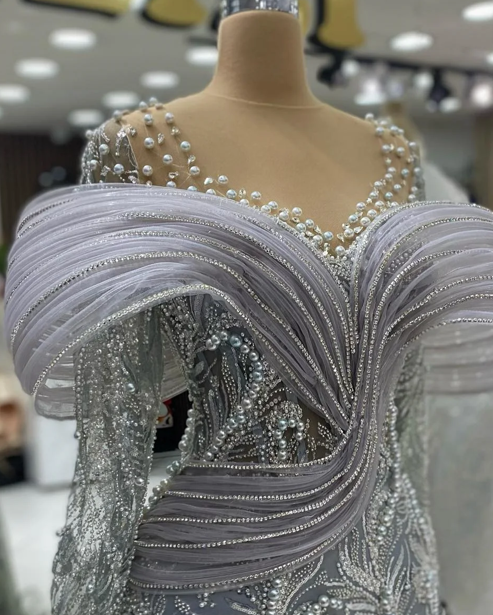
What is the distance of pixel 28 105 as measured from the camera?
6.25 ft

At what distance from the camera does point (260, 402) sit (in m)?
0.75

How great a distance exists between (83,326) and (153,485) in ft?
0.71

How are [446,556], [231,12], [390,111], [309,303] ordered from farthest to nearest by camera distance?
[390,111], [446,556], [231,12], [309,303]

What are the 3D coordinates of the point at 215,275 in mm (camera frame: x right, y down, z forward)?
(-30, -31, 696)

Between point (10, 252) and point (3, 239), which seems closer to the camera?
point (10, 252)

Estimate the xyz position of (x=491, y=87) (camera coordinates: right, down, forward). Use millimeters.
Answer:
(716, -640, 2096)

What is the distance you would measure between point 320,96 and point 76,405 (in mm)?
569

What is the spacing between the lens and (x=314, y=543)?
2.32ft

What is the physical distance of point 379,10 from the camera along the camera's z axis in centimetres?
204

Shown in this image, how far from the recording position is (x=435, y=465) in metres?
1.72

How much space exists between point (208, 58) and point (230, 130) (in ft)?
3.30

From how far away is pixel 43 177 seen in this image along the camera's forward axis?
2028 millimetres

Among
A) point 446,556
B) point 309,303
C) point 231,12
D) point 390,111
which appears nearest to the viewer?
point 309,303

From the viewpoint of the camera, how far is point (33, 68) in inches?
73.1

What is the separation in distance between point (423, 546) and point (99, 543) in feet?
1.26

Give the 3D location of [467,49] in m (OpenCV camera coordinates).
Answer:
(0.64, -0.74, 2.07)

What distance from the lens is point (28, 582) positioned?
2362 mm

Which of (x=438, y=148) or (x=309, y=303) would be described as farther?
(x=438, y=148)

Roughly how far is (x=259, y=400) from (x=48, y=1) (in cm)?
124

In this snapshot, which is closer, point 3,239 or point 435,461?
point 435,461

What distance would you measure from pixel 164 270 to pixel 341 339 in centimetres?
20

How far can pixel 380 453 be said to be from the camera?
770 mm
